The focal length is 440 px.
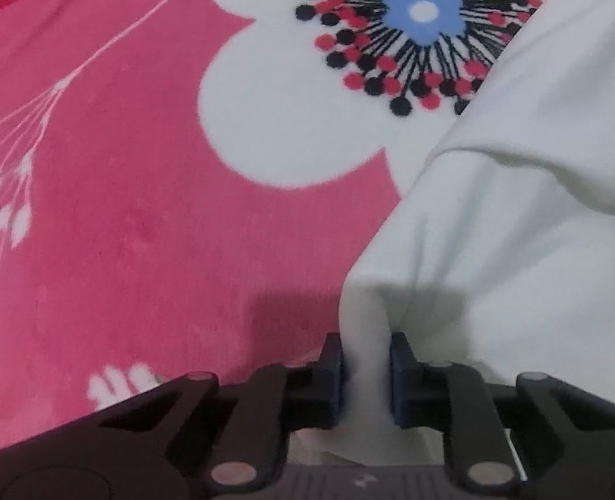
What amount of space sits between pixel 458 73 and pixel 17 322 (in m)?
0.250

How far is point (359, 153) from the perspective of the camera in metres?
0.185

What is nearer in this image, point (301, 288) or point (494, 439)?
point (494, 439)

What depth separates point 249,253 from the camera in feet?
0.598

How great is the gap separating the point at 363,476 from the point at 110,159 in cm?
18.5

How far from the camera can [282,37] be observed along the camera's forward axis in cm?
19.7

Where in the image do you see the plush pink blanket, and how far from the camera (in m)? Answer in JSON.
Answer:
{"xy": [97, 149], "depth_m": 0.195}

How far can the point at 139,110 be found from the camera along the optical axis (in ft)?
0.648

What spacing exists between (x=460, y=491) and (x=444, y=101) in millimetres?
171

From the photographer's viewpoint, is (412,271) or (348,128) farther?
(348,128)

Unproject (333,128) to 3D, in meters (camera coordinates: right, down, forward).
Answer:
(0.011, -0.053, 0.188)

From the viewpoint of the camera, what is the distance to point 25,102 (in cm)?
20.5

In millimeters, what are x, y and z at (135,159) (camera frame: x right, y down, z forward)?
(-82, -42, 193)

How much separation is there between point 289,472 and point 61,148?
203 mm

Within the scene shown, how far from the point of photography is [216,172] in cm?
18.9

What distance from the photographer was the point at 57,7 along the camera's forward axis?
216 millimetres

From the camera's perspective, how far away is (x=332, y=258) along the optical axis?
0.179 metres

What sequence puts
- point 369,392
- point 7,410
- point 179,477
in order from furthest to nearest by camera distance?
1. point 7,410
2. point 369,392
3. point 179,477
